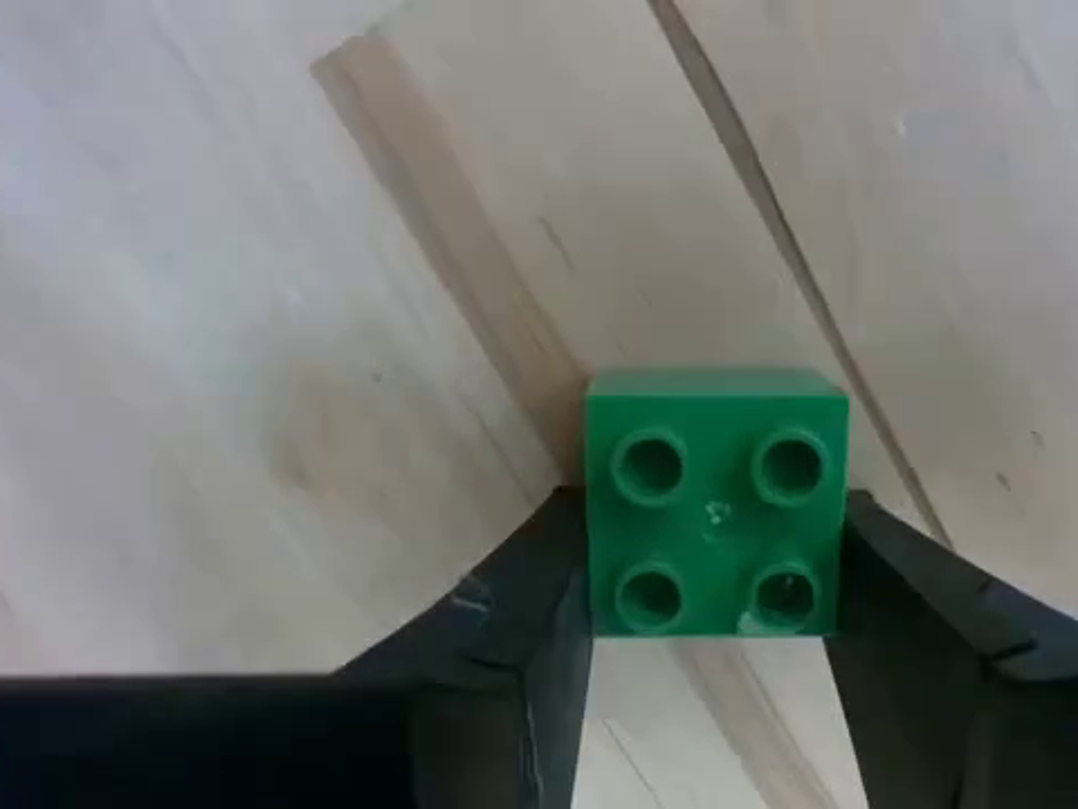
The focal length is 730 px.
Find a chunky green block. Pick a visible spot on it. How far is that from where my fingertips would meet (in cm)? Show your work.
Where the fingertips would meet: at (717, 524), depth ≈ 10.9 cm
Chunky green block: at (719, 439), depth ≈ 8.9 cm
Forward = object depth - fingertip depth = 8.9 - 10.9 = -2.0 cm
Right of the fingertips ≈ -0.2 cm
Down from the fingertips ≈ -1.4 cm
Distance = √(forward² + right² + down²) = √((-2.0)² + (-0.2)² + (-1.4)²) = 2.4 cm
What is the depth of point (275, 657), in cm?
11.8
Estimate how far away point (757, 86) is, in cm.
10.1
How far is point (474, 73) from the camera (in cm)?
10.1
